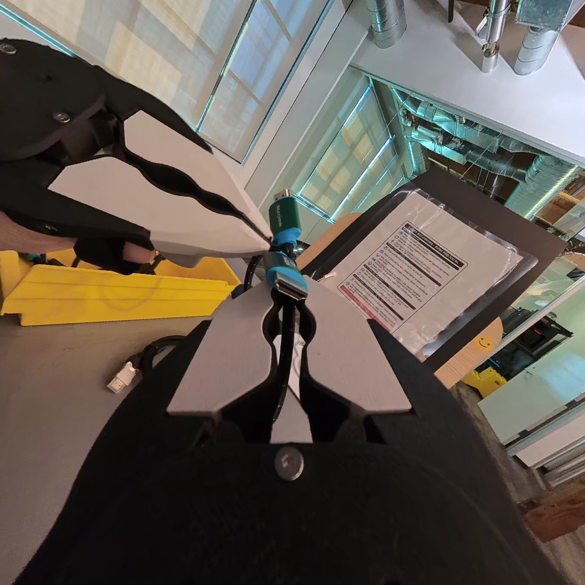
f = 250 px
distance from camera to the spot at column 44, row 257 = 0.36 m
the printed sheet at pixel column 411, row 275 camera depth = 0.43 m
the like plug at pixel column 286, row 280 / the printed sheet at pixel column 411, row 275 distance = 0.39 m
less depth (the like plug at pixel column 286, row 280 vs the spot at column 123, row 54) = The like plug at pixel column 286, row 280
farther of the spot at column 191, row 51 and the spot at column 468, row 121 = The spot at column 468, row 121
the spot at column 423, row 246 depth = 0.43 m
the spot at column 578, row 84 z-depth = 1.90 m
